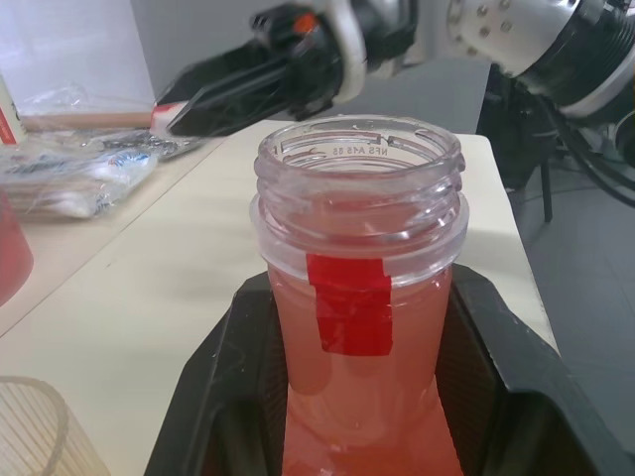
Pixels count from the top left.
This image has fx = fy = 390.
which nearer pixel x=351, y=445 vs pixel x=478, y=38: Pixel x=351, y=445.
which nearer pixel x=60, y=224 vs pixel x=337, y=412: Pixel x=337, y=412.
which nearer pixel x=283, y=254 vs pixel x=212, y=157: Pixel x=283, y=254.
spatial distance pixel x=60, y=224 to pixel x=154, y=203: 94 mm.
